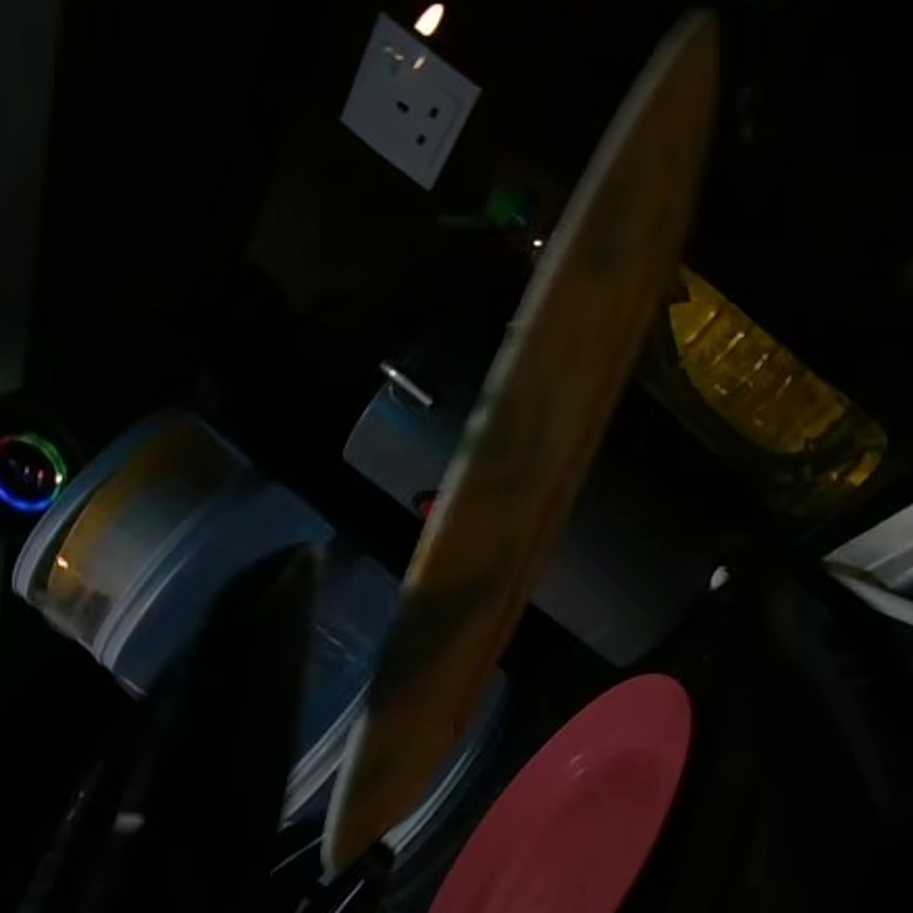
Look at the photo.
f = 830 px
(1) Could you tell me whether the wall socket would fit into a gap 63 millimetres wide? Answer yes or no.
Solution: No.
